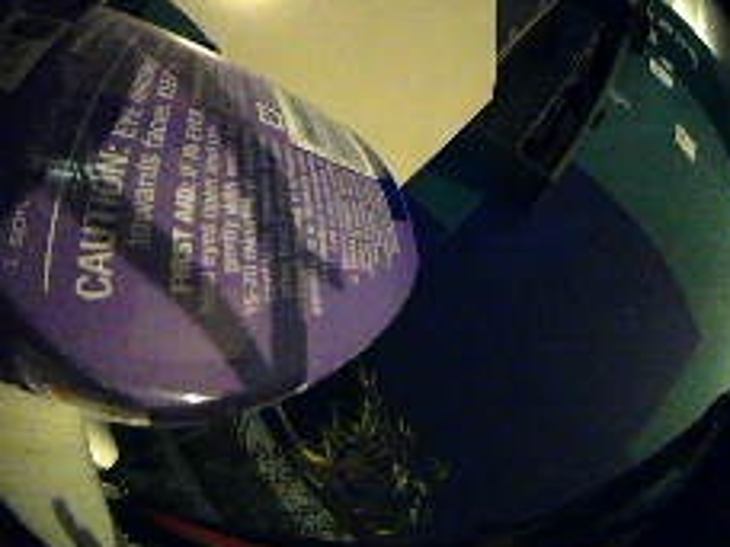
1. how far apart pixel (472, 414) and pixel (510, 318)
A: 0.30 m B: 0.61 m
B: 0.61 m
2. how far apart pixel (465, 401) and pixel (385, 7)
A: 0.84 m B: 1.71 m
B: 1.71 m
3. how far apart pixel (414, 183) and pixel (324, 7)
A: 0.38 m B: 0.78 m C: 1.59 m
C: 1.59 m
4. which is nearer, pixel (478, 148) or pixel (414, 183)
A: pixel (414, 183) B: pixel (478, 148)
B: pixel (478, 148)
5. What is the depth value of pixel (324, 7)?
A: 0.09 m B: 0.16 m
B: 0.16 m
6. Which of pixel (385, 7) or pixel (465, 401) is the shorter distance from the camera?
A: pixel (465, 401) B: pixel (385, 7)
B: pixel (385, 7)
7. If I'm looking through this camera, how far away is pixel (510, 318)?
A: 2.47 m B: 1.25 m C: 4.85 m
B: 1.25 m
